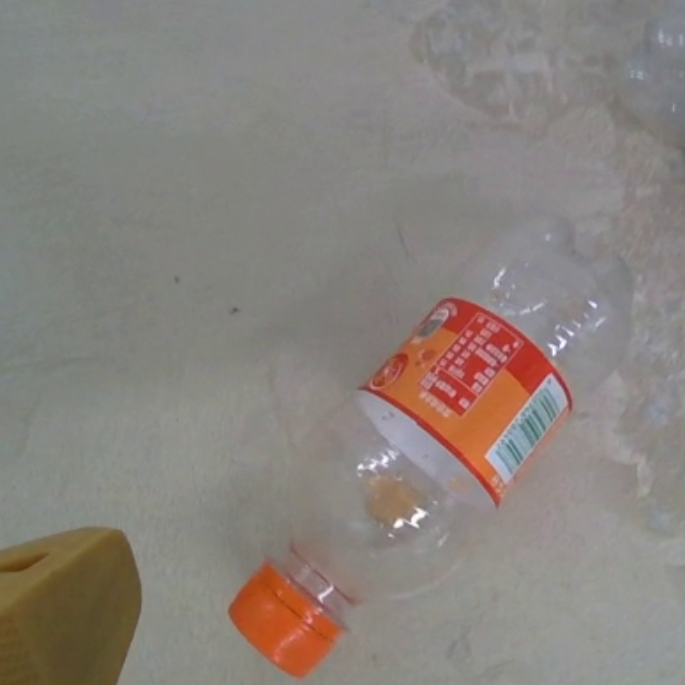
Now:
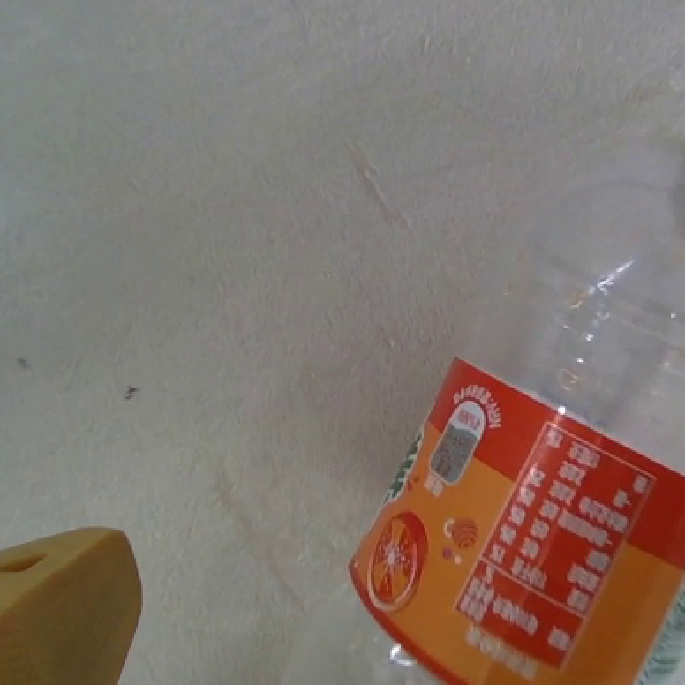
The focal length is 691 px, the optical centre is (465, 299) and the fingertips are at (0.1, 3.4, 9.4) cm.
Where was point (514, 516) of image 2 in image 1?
[454, 348]
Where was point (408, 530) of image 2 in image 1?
[398, 360]
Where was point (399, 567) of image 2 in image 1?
[390, 373]
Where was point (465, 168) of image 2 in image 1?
[456, 241]
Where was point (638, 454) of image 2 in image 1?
[518, 331]
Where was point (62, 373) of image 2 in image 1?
[198, 291]
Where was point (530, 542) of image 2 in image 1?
[460, 359]
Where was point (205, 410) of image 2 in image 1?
[274, 330]
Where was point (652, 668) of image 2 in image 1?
[504, 441]
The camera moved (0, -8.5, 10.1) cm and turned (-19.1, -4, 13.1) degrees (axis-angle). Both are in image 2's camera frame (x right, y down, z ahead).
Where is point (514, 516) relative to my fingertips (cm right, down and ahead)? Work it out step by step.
In image 1: (454, 348)
Lens distortion: small
With the camera's turn undone = (454, 348) rotated by (19.1, 4, -13.1) degrees = (487, 111)
Shift in y = 111 − 516 = -405 px
Pixels from centre = 111 − 299 = -188 px
Depth = (focal length × move down − pixels from centre × move ahead) / shift = (691 × (-8.5) − (-188) × 10.1) / (-405) = (-5873.5 − (-1898.8)) / (-405) = -3974.7 / (-405) = 9.8 cm
Right of the camera = (x − centre x) × depth / focal length = (514 − 465) × 9.8 / 691 = 0.7 cm
Down from the camera = (y − centre y) × depth / focal length = (516 − 299) × 9.8 / 691 = 3.1 cm
From the fingertips = (right, down, depth) − fingertips = (0.7, 3.1, 9.8) − (0.1, 3.4, 9.4) = (0.6, -0.3, 0.4) cm
If I closed now, would that point be between the fingertips? maybe
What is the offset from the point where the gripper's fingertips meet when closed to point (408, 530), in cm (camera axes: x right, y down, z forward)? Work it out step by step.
In image 1: (398, 360)
Lens distortion: small
With the camera's turn undone = (398, 360) rotated by (19.1, 4, -13.1) degrees = (434, 137)
Shift in y = 137 − 530 = -393 px
Pixels from centre = 137 − 299 = -162 px
Depth = (focal length × move down − pixels from centre × move ahead) / shift = (691 × (-8.5) − (-162) × 10.1) / (-393) = (-5873.5 − (-1636.2)) / (-393) = -4237.3 / (-393) = 10.8 cm
Right of the camera = (x − centre x) × depth / focal length = (408 − 465) × 10.8 / 691 = -0.9 cm
Down from the camera = (y − centre y) × depth / focal length = (530 − 299) × 10.8 / 691 = 3.6 cm
From the fingertips = (right, down, depth) − fingertips = (-0.9, 3.6, 10.8) − (0.1, 3.4, 9.4) = (-1.0, 0.2, 1.4) cm
If I closed now, would that point be between the fingertips? maybe
